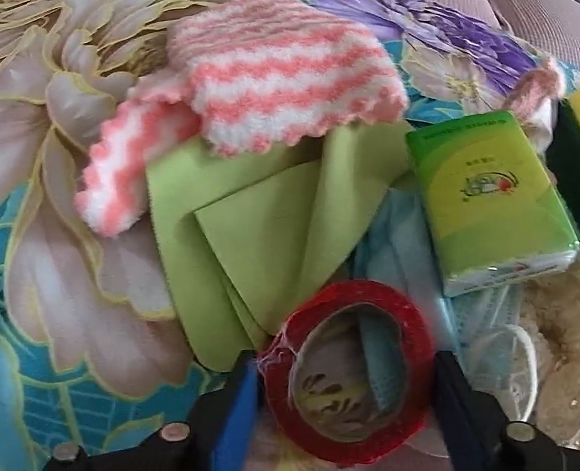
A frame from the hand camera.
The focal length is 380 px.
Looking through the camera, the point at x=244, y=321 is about 0.128 m away.
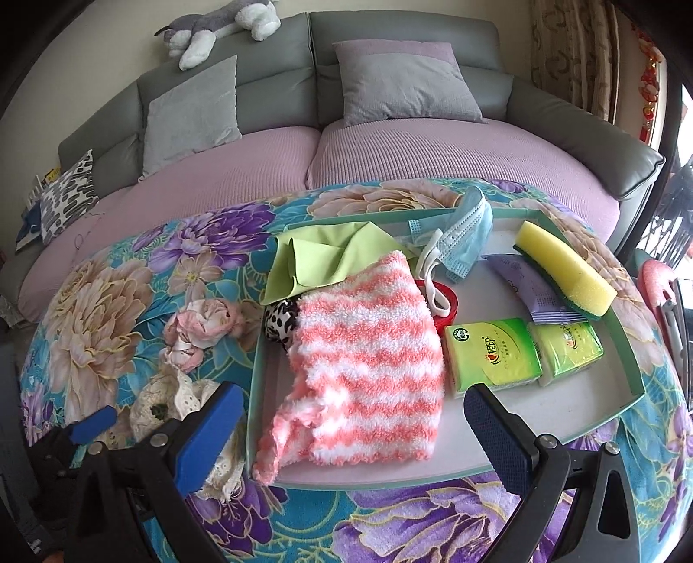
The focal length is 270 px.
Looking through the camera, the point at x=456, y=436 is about 0.148 m away.
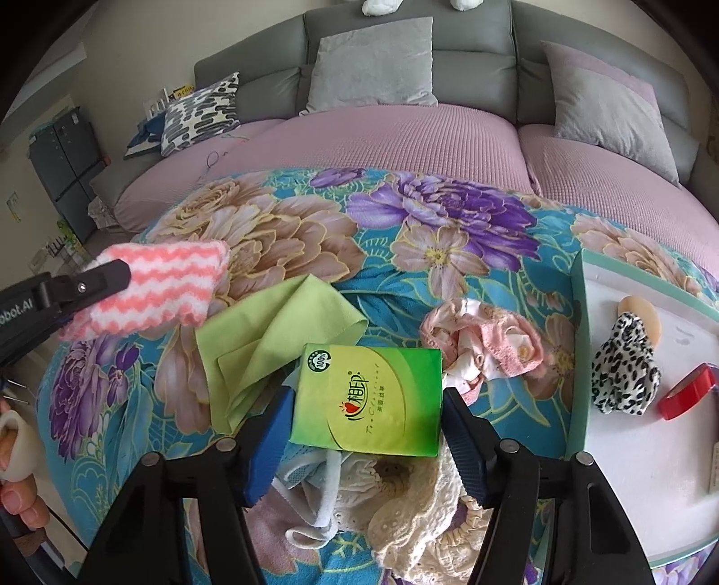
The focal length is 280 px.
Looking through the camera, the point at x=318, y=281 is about 0.192 m away.
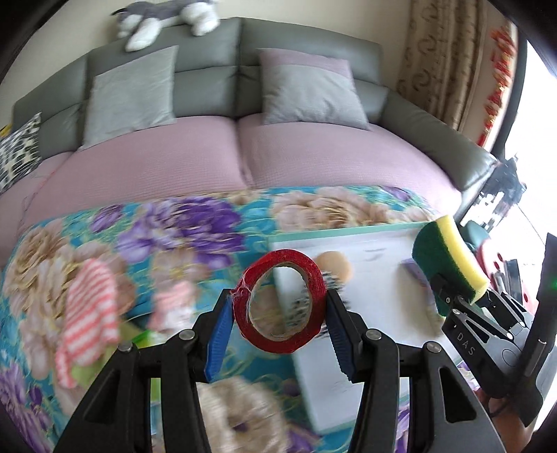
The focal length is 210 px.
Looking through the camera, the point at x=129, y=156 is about 0.434 m away.
